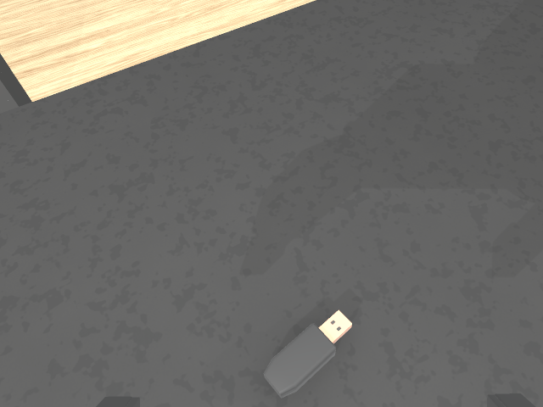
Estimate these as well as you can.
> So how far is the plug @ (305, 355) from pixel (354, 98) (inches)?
About 6.4 inches, straight-line.
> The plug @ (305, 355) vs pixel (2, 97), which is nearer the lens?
It looks like the plug @ (305, 355) is nearer.
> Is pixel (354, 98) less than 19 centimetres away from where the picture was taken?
no
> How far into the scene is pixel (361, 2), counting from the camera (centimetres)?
I'd estimate 32.8 centimetres.
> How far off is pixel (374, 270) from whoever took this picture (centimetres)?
19.9 centimetres from the camera.
